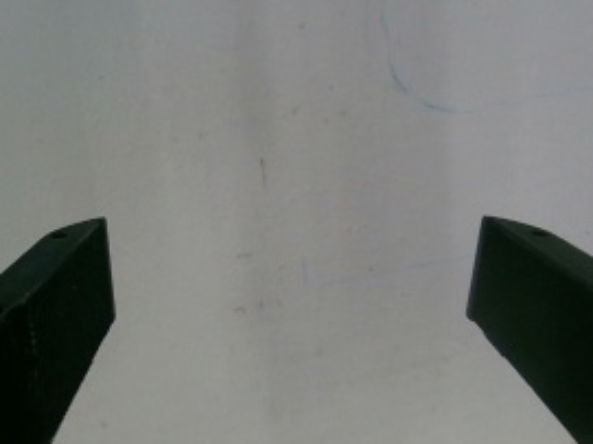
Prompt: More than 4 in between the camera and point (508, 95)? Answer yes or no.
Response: Yes.

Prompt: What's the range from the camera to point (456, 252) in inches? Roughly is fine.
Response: 10

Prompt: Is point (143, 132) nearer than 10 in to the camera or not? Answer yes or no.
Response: Yes.

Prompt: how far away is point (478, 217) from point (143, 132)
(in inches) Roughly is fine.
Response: 7

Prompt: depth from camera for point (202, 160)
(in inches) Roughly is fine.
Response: 8

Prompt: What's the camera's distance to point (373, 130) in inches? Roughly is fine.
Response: 9

